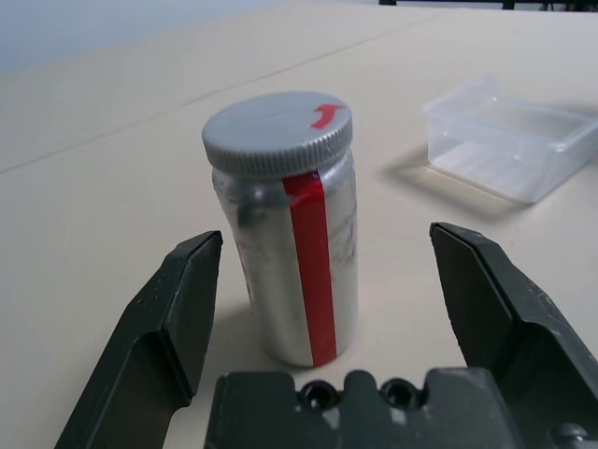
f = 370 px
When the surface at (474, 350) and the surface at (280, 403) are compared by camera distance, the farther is the surface at (474, 350).
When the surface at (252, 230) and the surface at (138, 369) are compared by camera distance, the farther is the surface at (252, 230).
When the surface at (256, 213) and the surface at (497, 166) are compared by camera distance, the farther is the surface at (497, 166).
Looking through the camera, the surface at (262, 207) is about 11.2 centimeters away.
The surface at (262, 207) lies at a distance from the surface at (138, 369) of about 5.5 centimeters.
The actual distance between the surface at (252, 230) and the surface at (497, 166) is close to 21.5 centimeters.
